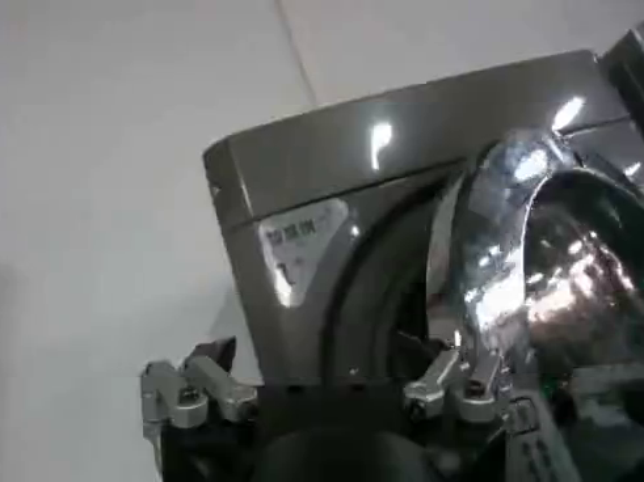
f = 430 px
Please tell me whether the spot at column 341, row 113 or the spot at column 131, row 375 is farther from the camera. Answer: the spot at column 131, row 375
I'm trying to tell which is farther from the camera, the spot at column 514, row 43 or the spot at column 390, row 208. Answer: the spot at column 514, row 43
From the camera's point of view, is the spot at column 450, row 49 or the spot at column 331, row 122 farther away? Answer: the spot at column 450, row 49
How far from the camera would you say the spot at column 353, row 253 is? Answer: 0.570m
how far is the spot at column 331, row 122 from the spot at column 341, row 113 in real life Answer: 0.022m
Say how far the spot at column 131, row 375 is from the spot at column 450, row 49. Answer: 1.541m
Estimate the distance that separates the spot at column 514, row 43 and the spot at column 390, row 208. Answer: 1.456m
